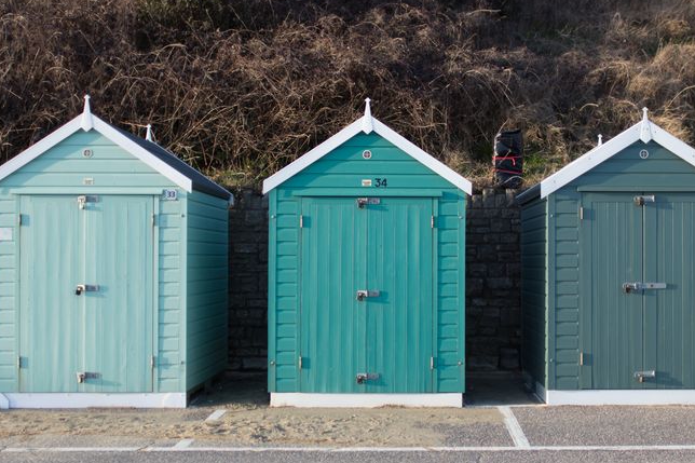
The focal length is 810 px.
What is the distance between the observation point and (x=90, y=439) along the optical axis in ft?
23.2

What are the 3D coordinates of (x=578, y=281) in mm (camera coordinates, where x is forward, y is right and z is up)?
(8324, 2395, -514)

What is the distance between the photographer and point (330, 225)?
27.5ft

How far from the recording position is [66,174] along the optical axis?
8361 mm

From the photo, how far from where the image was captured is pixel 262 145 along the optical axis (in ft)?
42.9

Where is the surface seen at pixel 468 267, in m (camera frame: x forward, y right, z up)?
(10.56, 1.59, -0.47)

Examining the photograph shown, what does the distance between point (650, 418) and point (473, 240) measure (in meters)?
3.55

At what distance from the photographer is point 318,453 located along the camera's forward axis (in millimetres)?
6522

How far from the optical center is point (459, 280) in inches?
329

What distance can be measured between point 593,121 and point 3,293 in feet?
32.4

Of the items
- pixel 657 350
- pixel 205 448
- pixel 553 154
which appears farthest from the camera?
pixel 553 154

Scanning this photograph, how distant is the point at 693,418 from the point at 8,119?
11219 millimetres

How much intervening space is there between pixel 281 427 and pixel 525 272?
3.73 m

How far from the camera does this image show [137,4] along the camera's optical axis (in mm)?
14359

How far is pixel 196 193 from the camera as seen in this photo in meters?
8.70

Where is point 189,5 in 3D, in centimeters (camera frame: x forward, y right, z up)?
(1414, -277, 395)

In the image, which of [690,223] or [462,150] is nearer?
[690,223]

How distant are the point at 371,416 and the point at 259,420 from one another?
3.63ft

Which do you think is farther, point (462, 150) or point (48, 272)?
point (462, 150)

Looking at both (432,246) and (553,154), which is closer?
(432,246)

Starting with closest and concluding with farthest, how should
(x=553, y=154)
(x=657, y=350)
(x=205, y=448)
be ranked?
(x=205, y=448)
(x=657, y=350)
(x=553, y=154)

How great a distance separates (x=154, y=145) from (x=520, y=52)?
7.68 meters

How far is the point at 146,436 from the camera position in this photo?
7.18m
